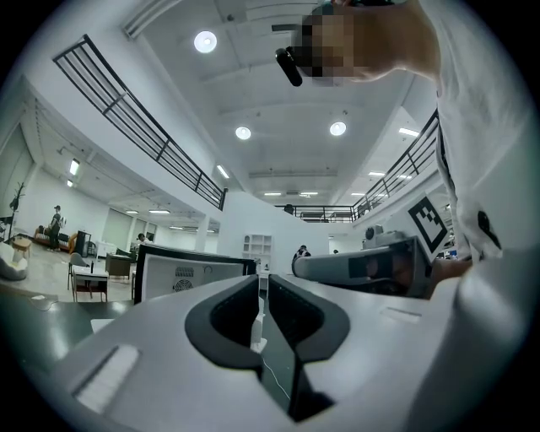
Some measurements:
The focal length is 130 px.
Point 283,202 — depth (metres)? 8.583 m
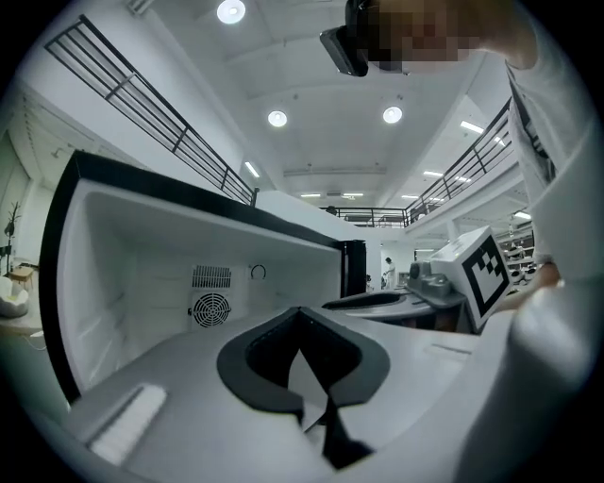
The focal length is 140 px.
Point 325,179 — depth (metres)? 6.658 m
